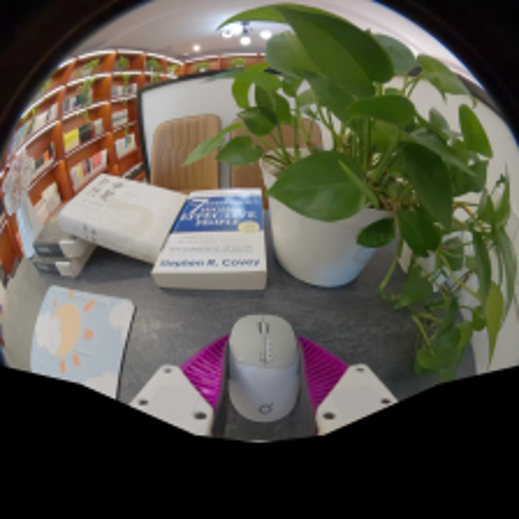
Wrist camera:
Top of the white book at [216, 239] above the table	3 cm
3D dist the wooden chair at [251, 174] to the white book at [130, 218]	61 cm
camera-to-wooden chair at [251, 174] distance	77 cm
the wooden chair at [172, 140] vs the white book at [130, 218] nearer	the white book
